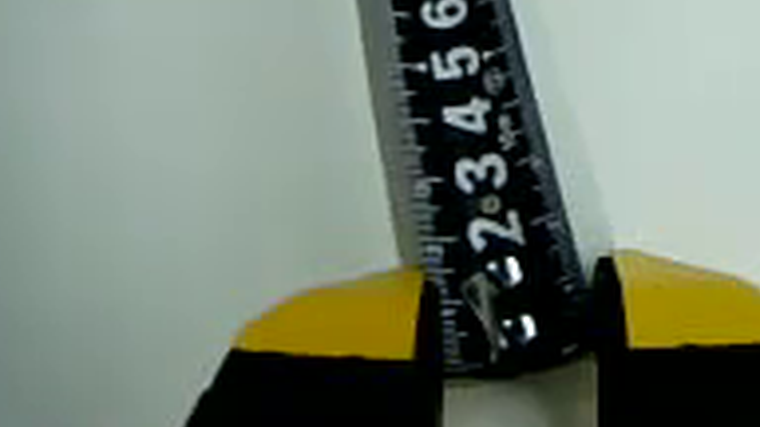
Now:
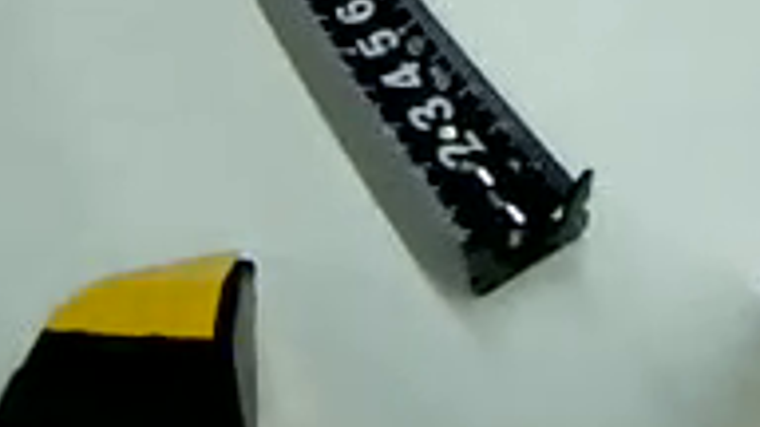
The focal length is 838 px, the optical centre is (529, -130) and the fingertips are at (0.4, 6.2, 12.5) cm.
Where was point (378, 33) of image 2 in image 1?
[458, 49]
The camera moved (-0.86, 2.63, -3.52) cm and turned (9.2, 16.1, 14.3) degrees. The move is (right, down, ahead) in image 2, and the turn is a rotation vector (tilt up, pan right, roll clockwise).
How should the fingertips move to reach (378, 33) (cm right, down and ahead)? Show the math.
Same point in image 1: (458, 49)
Lens distortion: small
Corrected for the turn = (458, 49) rotated by (-9.2, -16.1, -14.3) degrees = (272, 256)
Disparity in y = 256 - 33 = 223 px
Pixels from centre = 256 - (-130) = 386 px
Depth = (focal length * move down - pixels from centre * move ahead) / disparity = (838 * 2.63 - 386 * (-3.52)) / 223 = (2203.94 - (-1358.72)) / 223 = 3562.66 / 223 = 16.0 cm
Right of the camera = (x - centre x) * depth / focal length = (378 - 529) * 16.0 / 838 = -2.9 cm
Down from the camera = (y - centre y) * depth / focal length = (33 - (-130)) * 16.0 / 838 = 3.1 cm
Offset = (right, down, depth) - fingertips = (-2.9, 3.1, 16.0) - (0.4, 6.2, 12.5) = (-3.3, -3.1, 3.5) cm
Between the fingers? no
